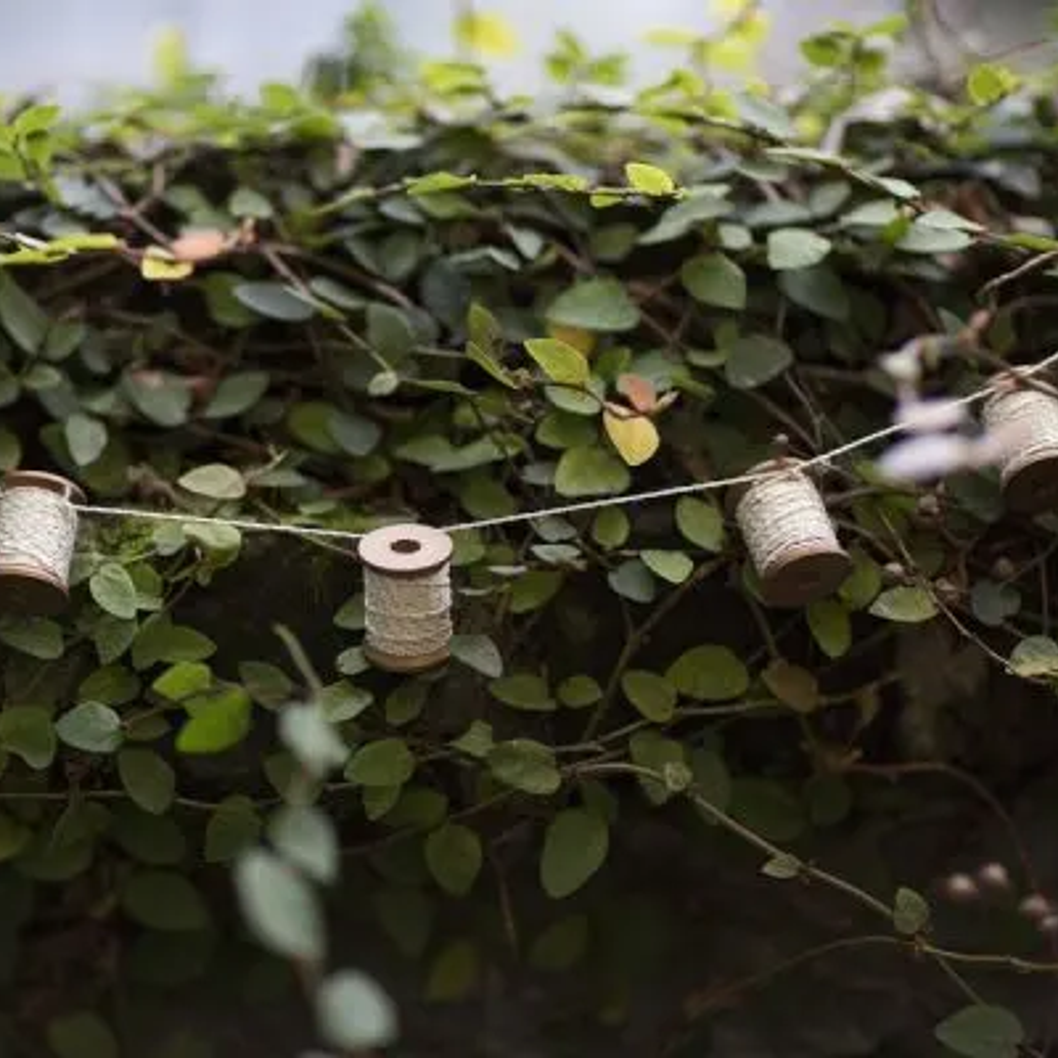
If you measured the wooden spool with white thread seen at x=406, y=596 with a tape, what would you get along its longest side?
0.049m
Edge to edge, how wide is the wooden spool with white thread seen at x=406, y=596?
0.028m
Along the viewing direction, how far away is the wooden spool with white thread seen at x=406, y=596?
0.829m
